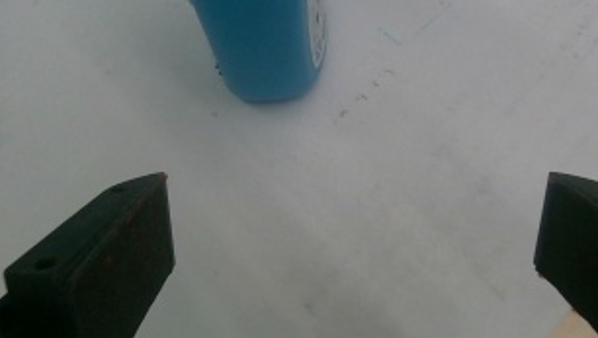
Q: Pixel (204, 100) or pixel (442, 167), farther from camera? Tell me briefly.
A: I'd go with pixel (204, 100).
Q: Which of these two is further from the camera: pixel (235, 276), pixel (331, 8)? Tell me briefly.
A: The farther one is pixel (331, 8).
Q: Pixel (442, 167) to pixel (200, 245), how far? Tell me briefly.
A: approx 11.9cm
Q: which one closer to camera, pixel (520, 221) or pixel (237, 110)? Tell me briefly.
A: Looks like pixel (520, 221).
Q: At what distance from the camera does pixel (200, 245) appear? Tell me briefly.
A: That's 20.2cm.
